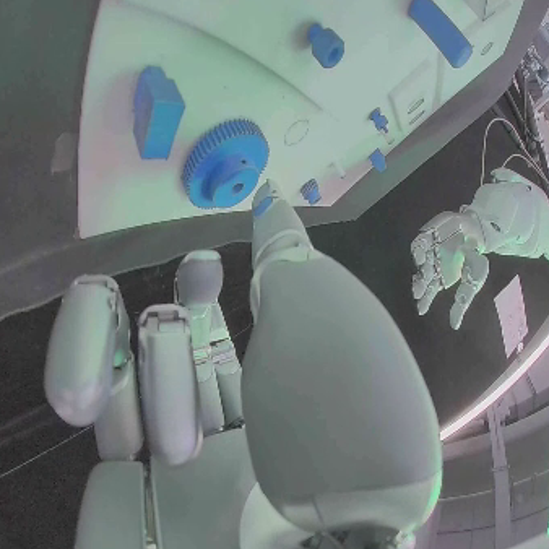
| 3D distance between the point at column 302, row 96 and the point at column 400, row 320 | 41 in |
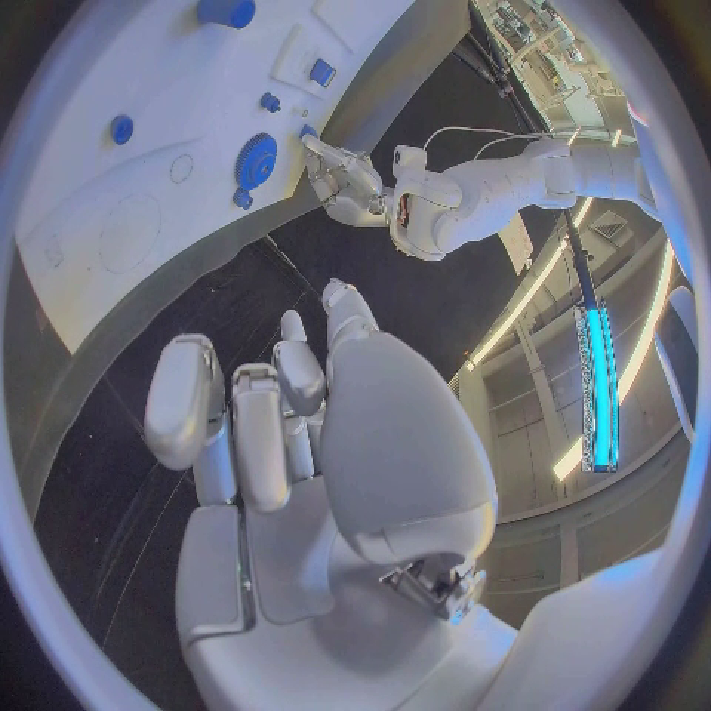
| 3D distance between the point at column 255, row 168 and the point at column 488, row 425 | 119 in |
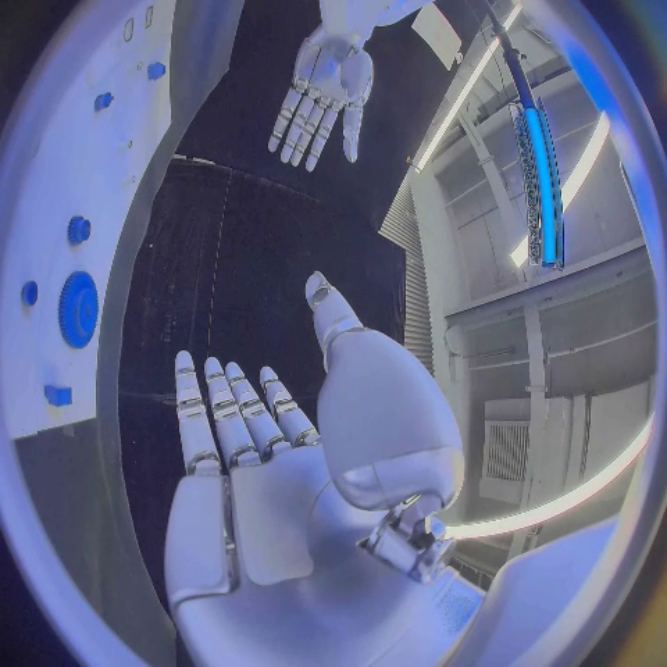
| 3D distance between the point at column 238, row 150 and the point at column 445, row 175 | 114 in |
